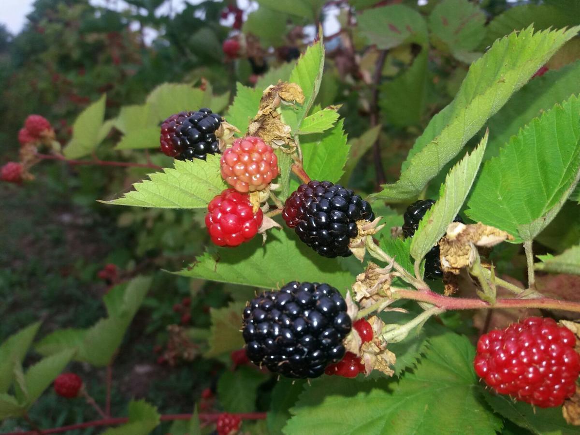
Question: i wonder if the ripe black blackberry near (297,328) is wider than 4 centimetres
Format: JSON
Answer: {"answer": false}

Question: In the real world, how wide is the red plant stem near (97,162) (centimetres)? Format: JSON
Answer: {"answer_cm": 0.2}

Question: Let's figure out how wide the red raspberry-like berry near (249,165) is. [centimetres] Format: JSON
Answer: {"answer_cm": 1.3}

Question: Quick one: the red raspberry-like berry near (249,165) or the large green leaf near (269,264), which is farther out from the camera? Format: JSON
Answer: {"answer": "large green leaf"}

